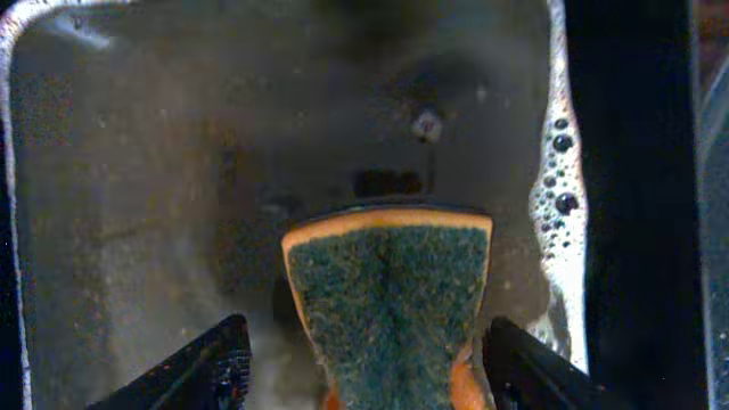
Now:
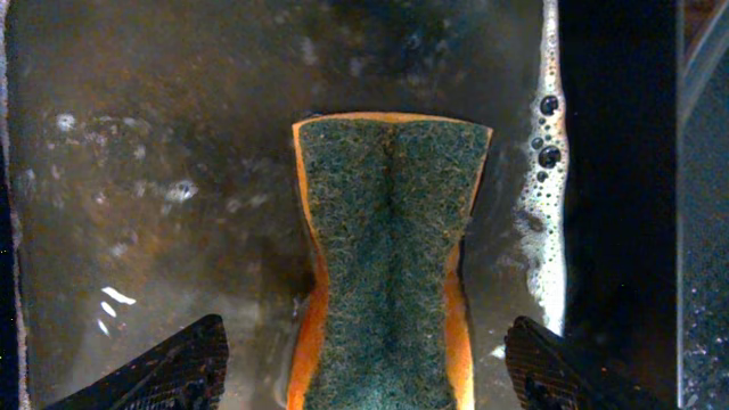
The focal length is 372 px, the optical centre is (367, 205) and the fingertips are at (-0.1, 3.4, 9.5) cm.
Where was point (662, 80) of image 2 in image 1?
[680, 110]
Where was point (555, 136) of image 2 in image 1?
[571, 181]
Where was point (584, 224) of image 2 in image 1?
[610, 277]
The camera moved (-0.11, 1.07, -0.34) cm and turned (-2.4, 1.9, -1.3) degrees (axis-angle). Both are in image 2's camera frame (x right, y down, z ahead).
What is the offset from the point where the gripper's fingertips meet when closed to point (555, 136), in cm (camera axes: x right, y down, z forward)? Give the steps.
Match in image 1: (571, 181)
Lens distortion: small
Corrected for the turn = (571, 181) rotated by (2.4, -1.9, 1.3) degrees = (557, 170)
Shift in y = 170 - 136 = 34 px
Pixels from centre = 170 - 205 = -35 px
Depth = (focal length · move down - pixels from centre · move ahead) / shift = (372 · 1.07 - (-35) · (-0.34)) / 34 = (398.04 - 11.9) / 34 = 386.14 / 34 = 11.4 cm
Right of the camera = (x - centre x) · depth / focal length = (555 - 367) · 11.4 / 372 = 5.8 cm
Down from the camera = (y - centre y) · depth / focal length = (136 - 205) · 11.4 / 372 = -2.1 cm
From the fingertips = (right, down, depth) - fingertips = (5.8, -2.1, 11.4) - (-0.1, 3.4, 9.5) = (5.9, -5.5, 1.9) cm
Between the fingers? no
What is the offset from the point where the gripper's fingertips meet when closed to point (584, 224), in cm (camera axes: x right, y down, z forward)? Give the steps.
Match in image 1: (610, 277)
Lens distortion: small
Corrected for the turn = (610, 277) rotated by (2.4, -1.9, 1.3) degrees = (590, 265)
Shift in y = 265 - 224 = 41 px
Pixels from centre = 265 - 205 = 60 px
Depth = (focal length · move down - pixels from centre · move ahead) / shift = (372 · 1.07 - 60 · (-0.34)) / 41 = (398.04 - (-20.4)) / 41 = 418.44 / 41 = 10.2 cm
Right of the camera = (x - centre x) · depth / focal length = (584 - 367) · 10.2 / 372 = 5.9 cm
Down from the camera = (y - centre y) · depth / focal length = (224 - 205) · 10.2 / 372 = 0.5 cm
From the fingertips = (right, down, depth) - fingertips = (5.9, 0.5, 10.2) - (-0.1, 3.4, 9.5) = (6.0, -2.9, 0.7) cm
Between the fingers? no
